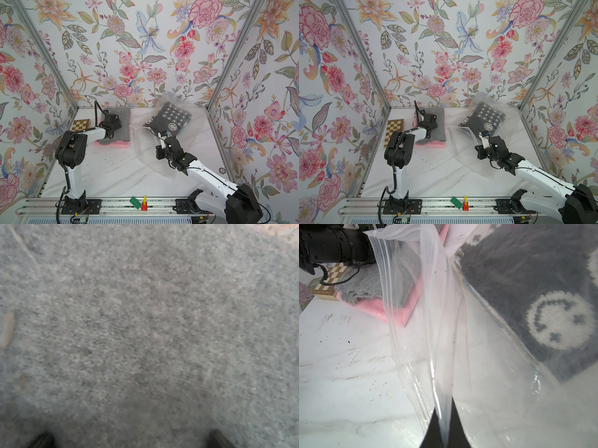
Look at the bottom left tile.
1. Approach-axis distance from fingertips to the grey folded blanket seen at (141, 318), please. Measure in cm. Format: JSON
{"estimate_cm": 3.7}
